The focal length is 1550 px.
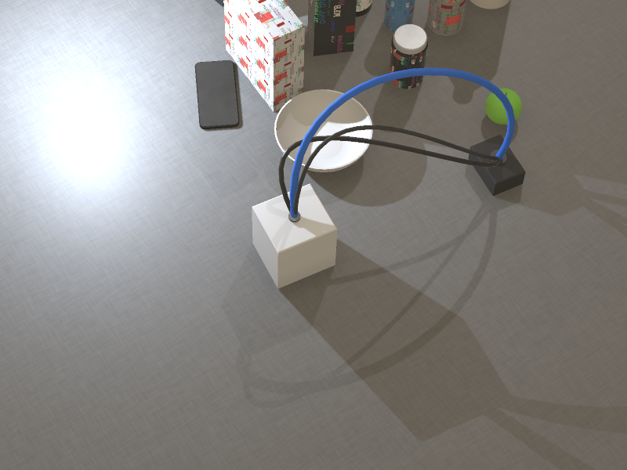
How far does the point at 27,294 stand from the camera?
257.0 cm

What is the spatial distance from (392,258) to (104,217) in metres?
0.498

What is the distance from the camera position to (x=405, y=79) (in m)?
2.780

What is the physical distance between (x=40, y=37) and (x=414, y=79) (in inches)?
27.44

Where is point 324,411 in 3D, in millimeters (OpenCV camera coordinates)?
(18, 282, 2468)

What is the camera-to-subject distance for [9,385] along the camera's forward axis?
8.138ft

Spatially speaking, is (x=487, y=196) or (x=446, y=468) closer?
(x=446, y=468)

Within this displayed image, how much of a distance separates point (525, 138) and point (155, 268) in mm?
702

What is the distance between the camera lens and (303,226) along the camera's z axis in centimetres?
251.2

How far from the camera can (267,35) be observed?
2.617m

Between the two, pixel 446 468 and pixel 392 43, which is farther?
pixel 392 43

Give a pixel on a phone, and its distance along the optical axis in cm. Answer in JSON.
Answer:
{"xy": [216, 95], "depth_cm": 278.5}

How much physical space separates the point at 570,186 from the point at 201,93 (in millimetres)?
679

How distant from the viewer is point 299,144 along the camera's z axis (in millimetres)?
2517

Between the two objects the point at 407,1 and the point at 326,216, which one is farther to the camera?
the point at 407,1

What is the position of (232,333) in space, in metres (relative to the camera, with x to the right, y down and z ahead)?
(-0.133, 0.162, 2.539)

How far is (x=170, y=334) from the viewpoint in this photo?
8.317ft

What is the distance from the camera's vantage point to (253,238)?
2609 millimetres

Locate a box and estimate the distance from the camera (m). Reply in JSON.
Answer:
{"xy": [266, 47], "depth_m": 2.648}
